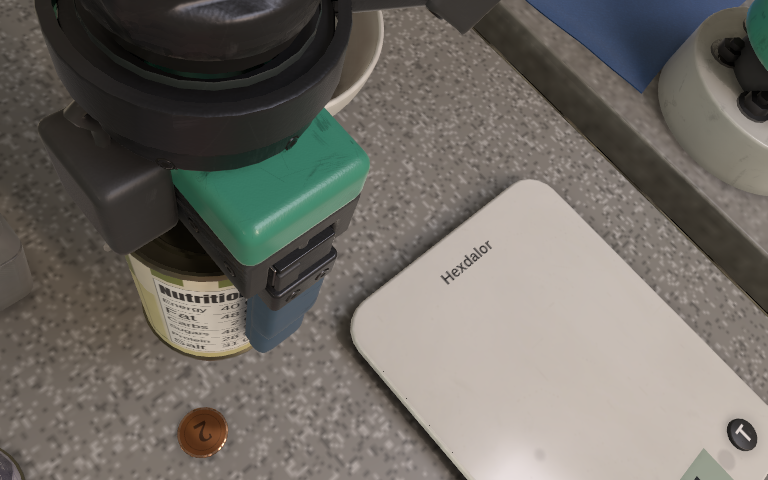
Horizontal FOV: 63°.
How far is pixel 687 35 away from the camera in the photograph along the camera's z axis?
528 millimetres

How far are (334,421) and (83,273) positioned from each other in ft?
0.51

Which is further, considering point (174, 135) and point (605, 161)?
point (605, 161)

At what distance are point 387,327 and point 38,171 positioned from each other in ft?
0.71

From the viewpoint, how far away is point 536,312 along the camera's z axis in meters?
0.37

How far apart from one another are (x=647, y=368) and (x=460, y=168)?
0.553ft

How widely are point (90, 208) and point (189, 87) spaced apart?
45 millimetres

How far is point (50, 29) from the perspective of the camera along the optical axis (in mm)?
108

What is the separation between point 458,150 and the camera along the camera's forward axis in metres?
0.43

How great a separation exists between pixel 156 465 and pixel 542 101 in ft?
1.14

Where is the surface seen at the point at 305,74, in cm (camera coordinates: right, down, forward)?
(-1.4, -3.0, 11.6)

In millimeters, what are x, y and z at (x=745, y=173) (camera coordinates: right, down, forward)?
(258, -48, 452)

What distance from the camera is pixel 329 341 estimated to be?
0.35 meters

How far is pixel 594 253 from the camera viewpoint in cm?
39.4

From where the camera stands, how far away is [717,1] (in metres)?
0.56

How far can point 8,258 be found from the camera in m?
0.28

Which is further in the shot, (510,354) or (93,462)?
(510,354)

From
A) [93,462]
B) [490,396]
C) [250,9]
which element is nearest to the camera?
[250,9]

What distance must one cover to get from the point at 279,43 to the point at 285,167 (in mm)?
32

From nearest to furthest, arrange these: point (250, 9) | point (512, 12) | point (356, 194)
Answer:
point (250, 9) → point (356, 194) → point (512, 12)

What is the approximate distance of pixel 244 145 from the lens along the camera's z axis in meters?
0.12

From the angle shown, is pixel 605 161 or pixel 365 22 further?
pixel 605 161

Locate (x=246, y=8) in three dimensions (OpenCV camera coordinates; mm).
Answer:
(-22, -36, 100)
